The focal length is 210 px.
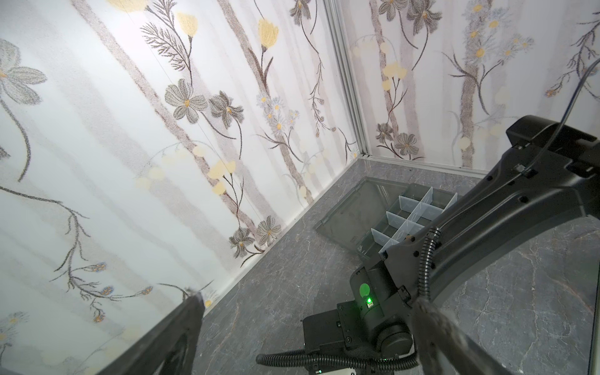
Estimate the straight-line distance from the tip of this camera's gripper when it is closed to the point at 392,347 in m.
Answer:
0.172

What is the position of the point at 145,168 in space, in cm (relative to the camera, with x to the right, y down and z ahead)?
(-39.5, -3.8, 51.3)

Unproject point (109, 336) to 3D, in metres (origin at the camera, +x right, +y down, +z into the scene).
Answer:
(-0.497, 0.358, 0.527)

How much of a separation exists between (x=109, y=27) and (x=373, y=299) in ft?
2.157

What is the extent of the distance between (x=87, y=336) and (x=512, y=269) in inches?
38.58

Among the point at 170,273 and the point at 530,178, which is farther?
the point at 170,273

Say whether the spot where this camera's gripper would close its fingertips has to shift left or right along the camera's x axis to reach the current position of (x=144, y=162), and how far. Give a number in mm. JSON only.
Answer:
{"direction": "left", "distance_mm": 393}

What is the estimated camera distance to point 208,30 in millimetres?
534

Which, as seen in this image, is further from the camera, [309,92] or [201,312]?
[309,92]

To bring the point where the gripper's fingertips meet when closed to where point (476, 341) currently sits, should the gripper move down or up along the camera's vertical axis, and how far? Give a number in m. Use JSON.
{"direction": "down", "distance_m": 0.218}

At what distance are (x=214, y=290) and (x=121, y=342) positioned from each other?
239mm

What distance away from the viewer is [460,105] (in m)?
0.653

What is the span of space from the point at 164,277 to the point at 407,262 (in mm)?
643

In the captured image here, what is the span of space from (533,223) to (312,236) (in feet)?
1.859

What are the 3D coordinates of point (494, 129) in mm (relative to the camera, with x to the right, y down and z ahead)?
(564, -157, 625)

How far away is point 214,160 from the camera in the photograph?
0.612m

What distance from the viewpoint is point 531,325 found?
1.224 feet

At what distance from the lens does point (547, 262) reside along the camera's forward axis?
432 mm

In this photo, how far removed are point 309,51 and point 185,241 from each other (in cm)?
70.7

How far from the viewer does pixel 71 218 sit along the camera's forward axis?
0.446m

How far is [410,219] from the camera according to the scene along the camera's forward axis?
577 mm

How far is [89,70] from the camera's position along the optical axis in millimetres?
415

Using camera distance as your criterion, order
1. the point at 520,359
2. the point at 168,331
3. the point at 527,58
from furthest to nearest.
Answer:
the point at 527,58
the point at 520,359
the point at 168,331

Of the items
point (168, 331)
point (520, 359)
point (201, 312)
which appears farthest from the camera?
point (520, 359)

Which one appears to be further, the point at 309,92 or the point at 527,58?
the point at 309,92

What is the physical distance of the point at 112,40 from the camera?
0.428 meters

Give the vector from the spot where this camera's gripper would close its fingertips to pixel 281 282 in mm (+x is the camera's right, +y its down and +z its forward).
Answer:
(-70, 216, 517)
